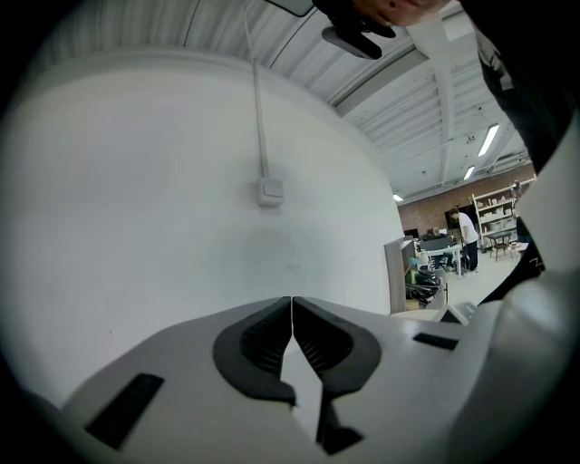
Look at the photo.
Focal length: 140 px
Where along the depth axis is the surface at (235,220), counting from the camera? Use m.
About 0.385 meters.
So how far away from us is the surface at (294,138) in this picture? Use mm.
About 625 millimeters.
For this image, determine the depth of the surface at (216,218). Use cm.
About 35.4 centimeters.
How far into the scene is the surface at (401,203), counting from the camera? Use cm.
About 486.7 centimeters.
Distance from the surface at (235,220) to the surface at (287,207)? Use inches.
About 8.0 inches.
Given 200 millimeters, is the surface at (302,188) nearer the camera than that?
Nope.
